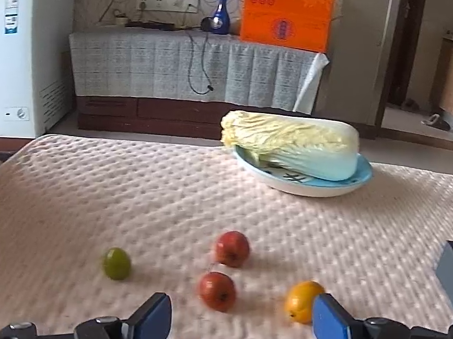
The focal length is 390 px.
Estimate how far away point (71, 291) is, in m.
0.309
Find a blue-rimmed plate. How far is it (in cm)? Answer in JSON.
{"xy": [338, 188], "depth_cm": 49.3}
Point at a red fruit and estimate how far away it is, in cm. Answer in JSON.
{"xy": [231, 247], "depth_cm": 35.8}
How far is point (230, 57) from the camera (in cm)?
169.5
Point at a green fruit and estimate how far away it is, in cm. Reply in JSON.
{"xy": [114, 263], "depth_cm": 32.4}
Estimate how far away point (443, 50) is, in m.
3.115
